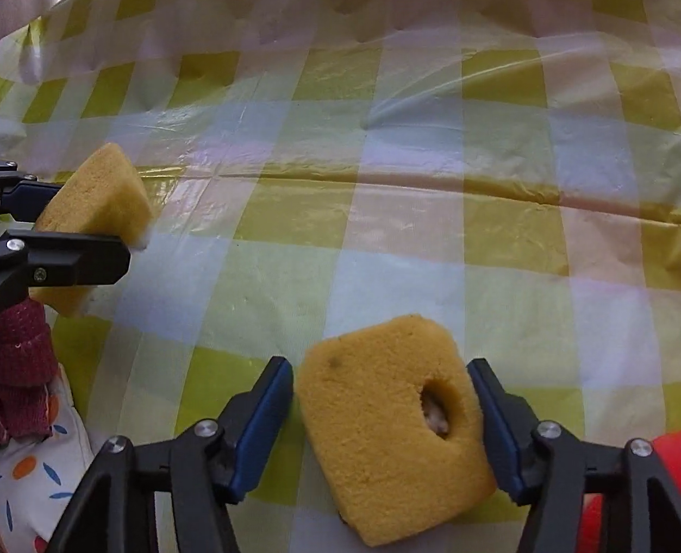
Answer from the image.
### holed sponge visible?
Yep.

### How far off is the spot at <325, 156> from whoever took this picture, in cm?
18

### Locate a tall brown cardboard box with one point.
Not visible.

